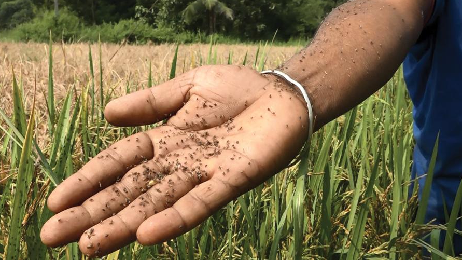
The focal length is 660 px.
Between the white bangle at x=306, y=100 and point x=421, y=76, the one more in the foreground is the white bangle at x=306, y=100.
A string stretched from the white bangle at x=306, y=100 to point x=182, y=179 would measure 11.2 cm.
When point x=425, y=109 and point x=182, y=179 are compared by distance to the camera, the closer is point x=182, y=179.
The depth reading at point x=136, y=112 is 52.6 cm.
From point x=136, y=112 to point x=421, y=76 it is 28.9 cm.
